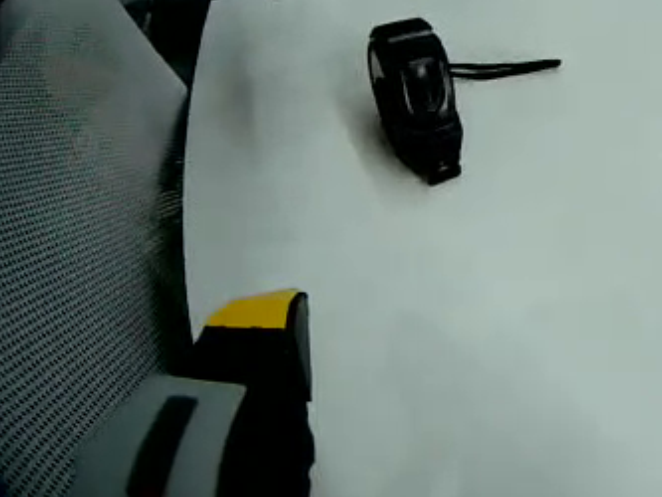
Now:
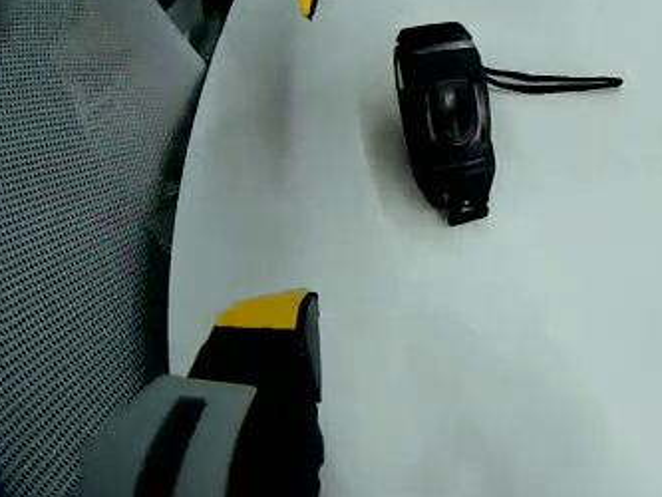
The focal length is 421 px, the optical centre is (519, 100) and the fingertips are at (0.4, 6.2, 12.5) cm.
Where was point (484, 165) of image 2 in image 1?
[453, 130]
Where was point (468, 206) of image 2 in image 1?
[443, 165]
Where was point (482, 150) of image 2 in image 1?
[450, 116]
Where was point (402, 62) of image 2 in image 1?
[377, 53]
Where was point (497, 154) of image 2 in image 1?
[463, 123]
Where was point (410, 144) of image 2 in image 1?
[387, 127]
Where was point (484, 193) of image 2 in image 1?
[456, 154]
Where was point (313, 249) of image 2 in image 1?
[308, 231]
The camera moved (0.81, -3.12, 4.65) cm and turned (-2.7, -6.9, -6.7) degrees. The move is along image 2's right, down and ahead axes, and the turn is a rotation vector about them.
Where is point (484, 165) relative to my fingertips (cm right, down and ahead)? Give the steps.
In image 1: (453, 130)
Lens distortion: small
Without the rotation = (453, 130) rotated by (2.7, 6.9, 6.7) degrees = (502, 105)
Shift in y = 105 - 165 = -60 px
Pixels from centre = 105 - 100 = 5 px
Depth = (focal length * move down - pixels from centre * move ahead) / shift = (421 * (-3.12) - 5 * 4.65) / (-60) = (-1313.52 - 23.25) / (-60) = -1336.77 / (-60) = 22.3 cm
Right of the camera = (x - centre x) * depth / focal length = (484 - 519) * 22.3 / 421 = -1.9 cm
Down from the camera = (y - centre y) * depth / focal length = (165 - 100) * 22.3 / 421 = 3.4 cm
From the fingertips = (right, down, depth) - fingertips = (-1.9, 3.4, 22.3) - (0.4, 6.2, 12.5) = (-2.3, -2.8, 9.8) cm
Would closing now pinch that exact spot? no
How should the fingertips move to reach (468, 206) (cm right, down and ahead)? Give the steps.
In image 1: (443, 165)
Lens distortion: small
Without the rotation = (443, 165) rotated by (2.7, 6.9, 6.7) degrees = (489, 138)
Shift in y = 138 - 206 = -68 px
Pixels from centre = 138 - 100 = 38 px
Depth = (focal length * move down - pixels from centre * move ahead) / shift = (421 * (-3.12) - 38 * 4.65) / (-68) = (-1313.52 - 176.7) / (-68) = -1490.22 / (-68) = 21.9 cm
Right of the camera ≈ -2.7 cm
Down from the camera ≈ 5.7 cm
From the fingertips = (right, down, depth) - fingertips = (-2.7, 5.7, 21.9) - (0.4, 6.2, 12.5) = (-3.1, -0.5, 9.4) cm
Would closing now pinch that exact spot? no
